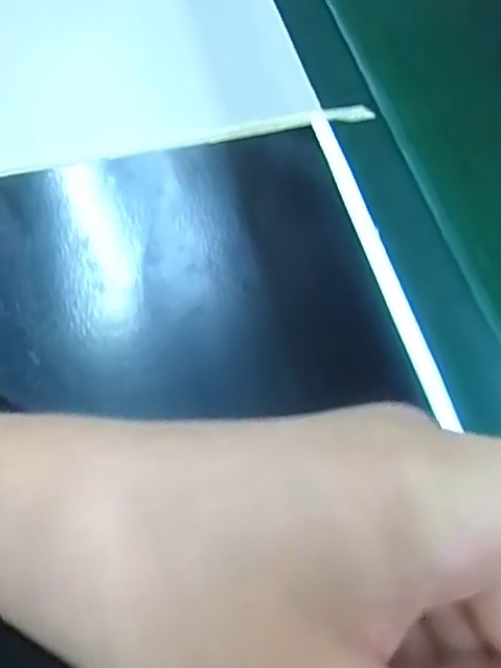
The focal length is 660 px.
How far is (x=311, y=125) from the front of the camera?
0.383 metres

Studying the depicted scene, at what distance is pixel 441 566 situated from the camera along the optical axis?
0.104 metres

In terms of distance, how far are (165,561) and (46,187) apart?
0.290 m

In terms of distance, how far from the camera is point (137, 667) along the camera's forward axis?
109 mm

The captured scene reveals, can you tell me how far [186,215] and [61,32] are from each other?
0.605 ft

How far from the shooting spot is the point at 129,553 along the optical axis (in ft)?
0.358

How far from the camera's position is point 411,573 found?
0.342 feet

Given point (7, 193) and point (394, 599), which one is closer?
point (394, 599)

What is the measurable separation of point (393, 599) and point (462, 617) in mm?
39

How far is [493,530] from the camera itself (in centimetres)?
10.3

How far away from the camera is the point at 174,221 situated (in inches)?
13.79

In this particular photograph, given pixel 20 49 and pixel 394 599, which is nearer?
pixel 394 599

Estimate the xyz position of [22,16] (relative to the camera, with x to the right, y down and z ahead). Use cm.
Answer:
(-15.5, -21.5, 42.2)

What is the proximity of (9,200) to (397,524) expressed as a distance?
1.009 feet

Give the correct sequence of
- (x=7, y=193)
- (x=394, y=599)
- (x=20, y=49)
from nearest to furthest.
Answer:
(x=394, y=599) → (x=7, y=193) → (x=20, y=49)

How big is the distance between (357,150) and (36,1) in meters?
0.253

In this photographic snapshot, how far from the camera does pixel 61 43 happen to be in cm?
42.9

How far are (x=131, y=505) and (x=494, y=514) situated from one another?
0.183 ft

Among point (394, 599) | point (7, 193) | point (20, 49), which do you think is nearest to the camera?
point (394, 599)

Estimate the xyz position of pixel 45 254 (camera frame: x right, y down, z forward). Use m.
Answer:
(-0.107, -0.042, 0.338)

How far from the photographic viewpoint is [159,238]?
34.6 cm

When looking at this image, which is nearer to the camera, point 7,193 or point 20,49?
point 7,193

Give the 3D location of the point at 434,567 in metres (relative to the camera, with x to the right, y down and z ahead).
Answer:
(0.027, 0.034, 0.104)
